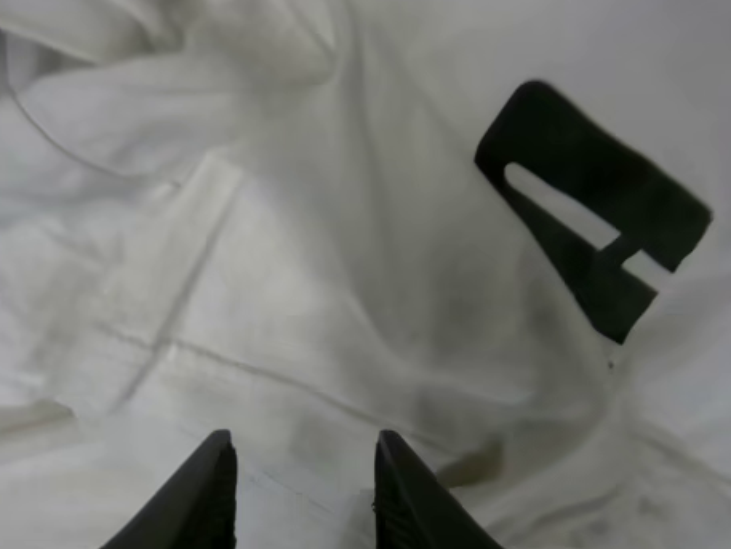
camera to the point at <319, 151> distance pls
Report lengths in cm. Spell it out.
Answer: Fourteen centimetres
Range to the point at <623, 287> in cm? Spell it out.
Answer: Eighteen centimetres
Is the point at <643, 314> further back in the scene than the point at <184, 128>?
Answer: Yep
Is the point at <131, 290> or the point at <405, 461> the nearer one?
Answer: The point at <405, 461>
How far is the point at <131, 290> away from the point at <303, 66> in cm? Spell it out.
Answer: Seven centimetres
